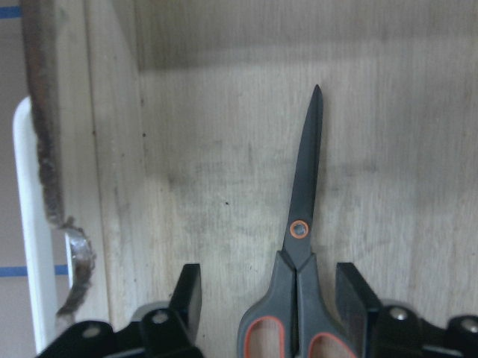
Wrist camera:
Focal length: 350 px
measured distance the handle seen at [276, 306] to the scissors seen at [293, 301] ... 0.4 inches
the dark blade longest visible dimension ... 3.7 inches
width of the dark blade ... 0.5 inches
